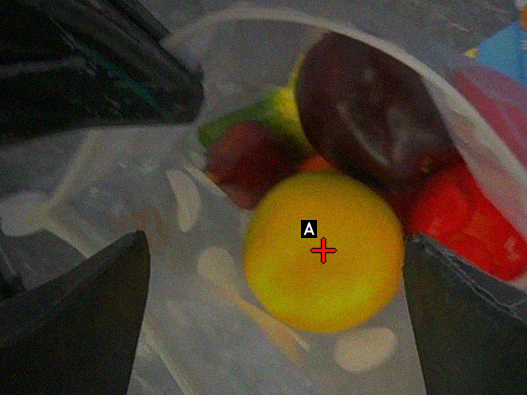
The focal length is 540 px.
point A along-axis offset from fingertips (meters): 0.044
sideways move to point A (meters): right by 0.021
